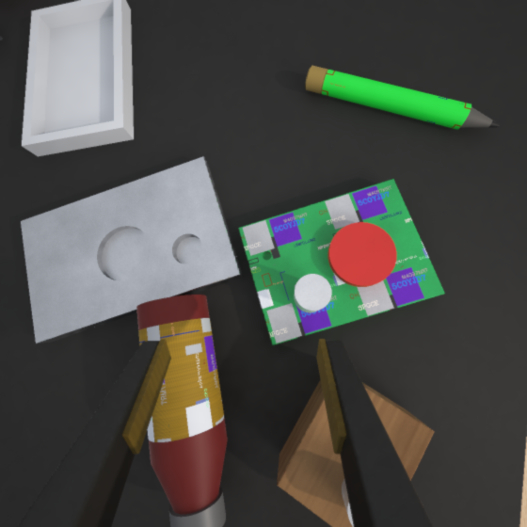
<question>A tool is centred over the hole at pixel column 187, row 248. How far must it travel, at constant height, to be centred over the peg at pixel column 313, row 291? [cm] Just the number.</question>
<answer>9</answer>
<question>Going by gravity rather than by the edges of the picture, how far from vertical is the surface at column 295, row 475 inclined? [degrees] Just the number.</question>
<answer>90</answer>
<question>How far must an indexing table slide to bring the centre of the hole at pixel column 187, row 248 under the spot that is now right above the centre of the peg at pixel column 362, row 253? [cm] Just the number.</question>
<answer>12</answer>
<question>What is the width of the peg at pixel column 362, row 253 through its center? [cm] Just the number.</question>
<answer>4</answer>
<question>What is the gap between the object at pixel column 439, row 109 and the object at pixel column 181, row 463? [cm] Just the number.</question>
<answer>18</answer>
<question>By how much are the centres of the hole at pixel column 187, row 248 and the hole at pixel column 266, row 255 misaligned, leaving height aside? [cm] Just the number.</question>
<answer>6</answer>
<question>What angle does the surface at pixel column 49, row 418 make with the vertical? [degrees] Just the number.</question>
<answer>90</answer>
